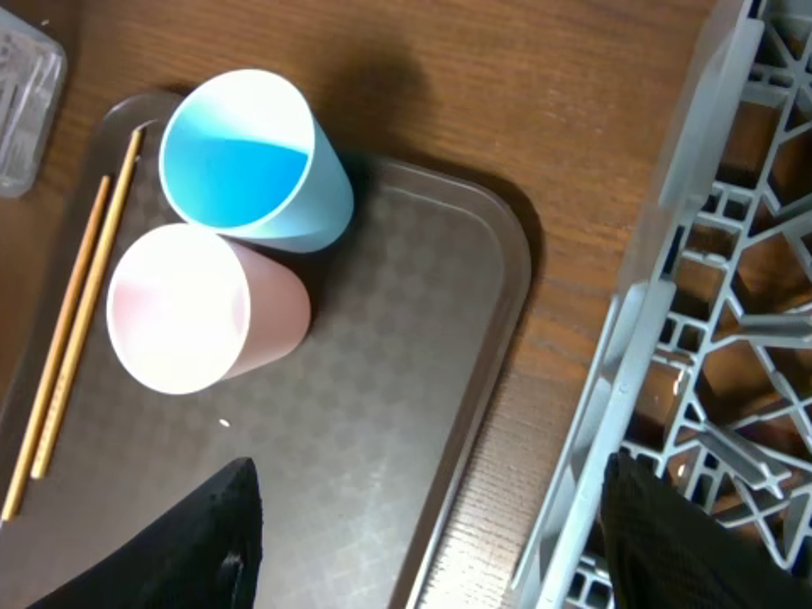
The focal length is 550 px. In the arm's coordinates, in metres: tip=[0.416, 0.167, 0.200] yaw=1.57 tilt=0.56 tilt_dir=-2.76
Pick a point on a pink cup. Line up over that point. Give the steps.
Pink cup: pixel (207, 303)
Going straight down, the gripper lands at: (526, 397)
Gap right in the picture ≈ -0.140 m
Gap up in the picture ≈ 0.047 m
Picture right, in the arm's axes = (cos(yaw), sin(yaw)) = (cos(1.57), sin(1.57)) = (0.001, 1.000)
Picture up, in the arm's axes = (-sin(yaw), cos(yaw)) = (-1.000, 0.001)
Move = gap right × picture right + gap up × picture up = -0.140 × (0.001, 1.000) + 0.047 × (-1.000, 0.001) = (-0.047, -0.140) m
Target = tip + move = (0.416, 0.167) + (-0.047, -0.140) = (0.369, 0.027) m
Distance to move = √((-0.047)² + (-0.140)²) = 0.148 m
Already lined up (within 0.02 m)? 0.148 ≥ 0.02, so no
